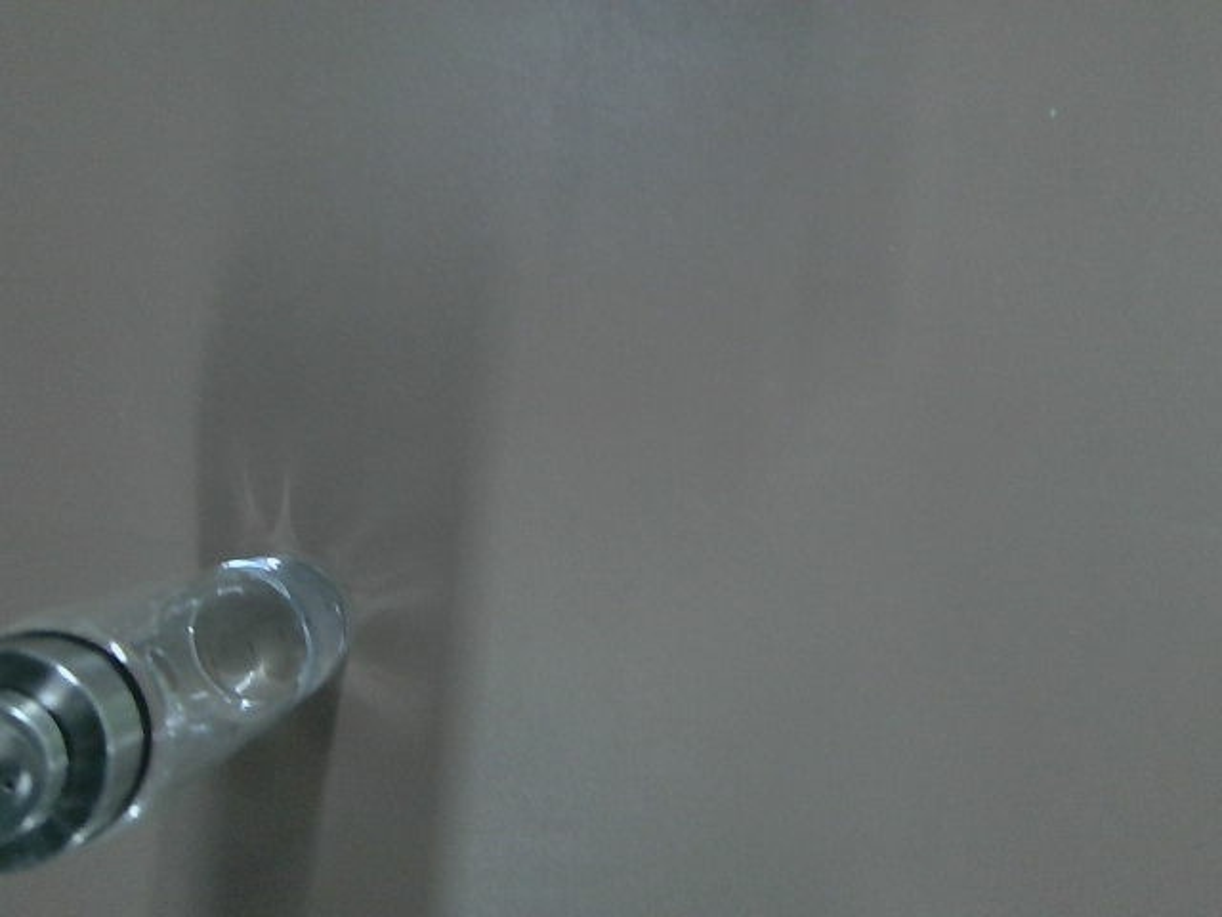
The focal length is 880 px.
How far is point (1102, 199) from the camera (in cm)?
36.4
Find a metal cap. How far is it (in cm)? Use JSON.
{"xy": [73, 721], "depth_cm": 19.4}
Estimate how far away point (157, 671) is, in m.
0.219
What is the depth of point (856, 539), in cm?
36.3
